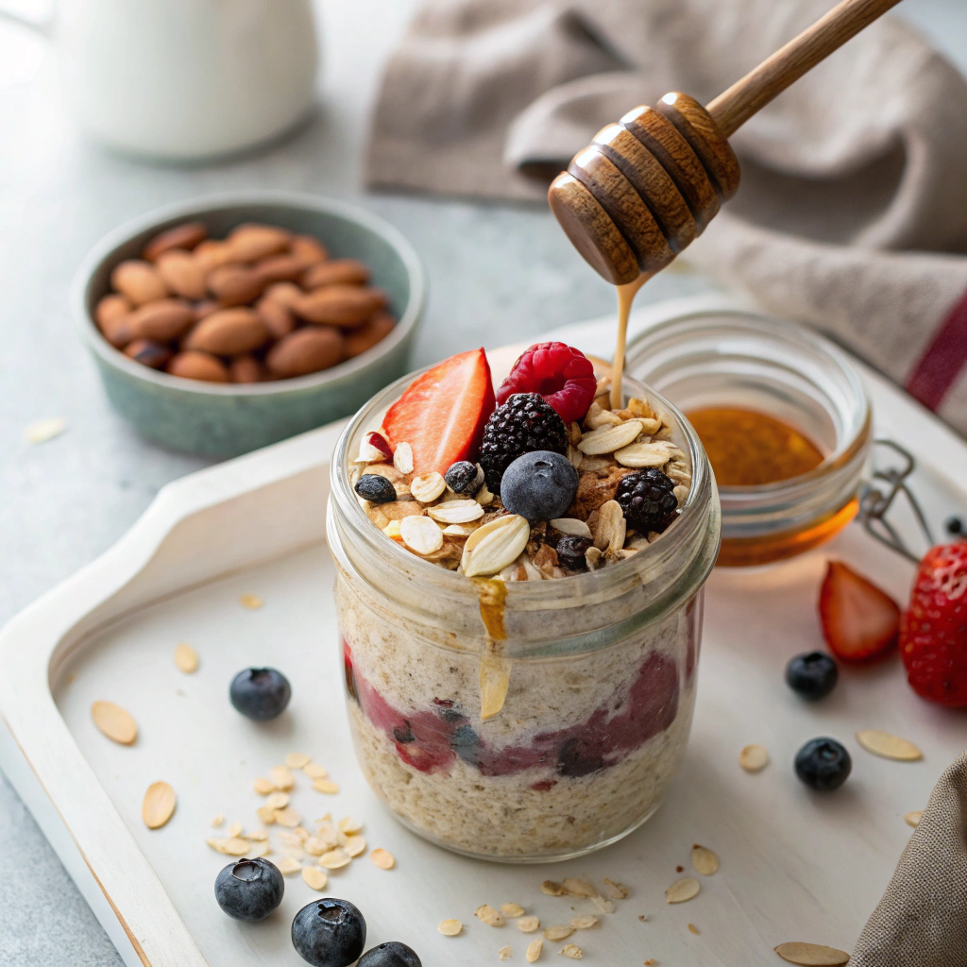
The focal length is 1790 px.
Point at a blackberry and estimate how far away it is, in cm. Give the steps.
Pixel: (519, 434)
Edges: (482, 466), (552, 406)
Size in pixels = sqrt((552 - 482)^2 + (466 - 406)^2) = 92 px
Actual size ≈ 1.9 cm
Distance from the camera = focal length * actual size / size in pixels = 1790 * 1.9 / 92 = 37.0 cm
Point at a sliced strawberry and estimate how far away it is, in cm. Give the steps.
Pixel: (444, 412)
Edges: (413, 471), (484, 354)
Size in pixels = sqrt((484 - 413)^2 + (471 - 354)^2) = 137 px
Actual size ≈ 2.9 cm
Distance from the camera = focal length * actual size / size in pixels = 1790 * 2.9 / 137 = 37.9 cm
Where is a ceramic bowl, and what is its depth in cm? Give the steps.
Pixel: (271, 400)
Edges: (103, 380), (425, 273)
Size in pixels = sqrt((425 - 103)^2 + (380 - 273)^2) = 339 px
Actual size ≈ 9.7 cm
Distance from the camera = focal length * actual size / size in pixels = 1790 * 9.7 / 339 = 51.2 cm
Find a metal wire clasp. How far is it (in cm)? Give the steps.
Pixel: (886, 500)
Edges: (885, 440), (897, 553)
Size in pixels = sqrt((897 - 885)^2 + (553 - 440)^2) = 114 px
Actual size ≈ 2.9 cm
Distance from the camera = focal length * actual size / size in pixels = 1790 * 2.9 / 114 = 45.5 cm
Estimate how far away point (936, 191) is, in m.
0.558
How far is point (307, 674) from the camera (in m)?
0.436
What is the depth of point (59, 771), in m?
0.397
